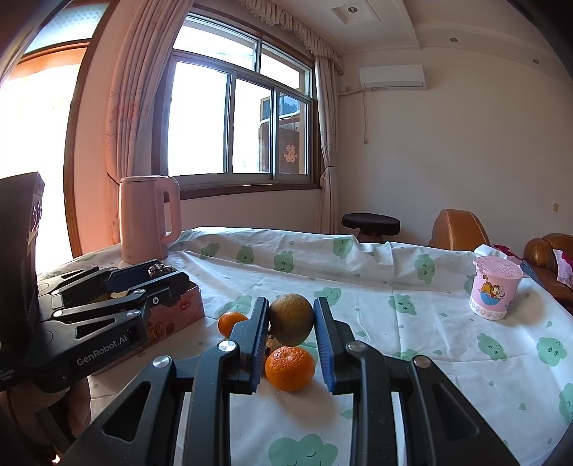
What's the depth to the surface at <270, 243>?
Approx. 48.3 cm.
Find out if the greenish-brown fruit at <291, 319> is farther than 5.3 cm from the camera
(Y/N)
Y.
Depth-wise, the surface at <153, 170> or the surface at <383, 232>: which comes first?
The surface at <153, 170>.
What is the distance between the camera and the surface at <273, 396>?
Approx. 16.8 cm.
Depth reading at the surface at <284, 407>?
Approx. 15.6 cm.
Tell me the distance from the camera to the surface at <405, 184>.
Approx. 210.8 cm.
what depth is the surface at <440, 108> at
Approx. 159.6 cm.
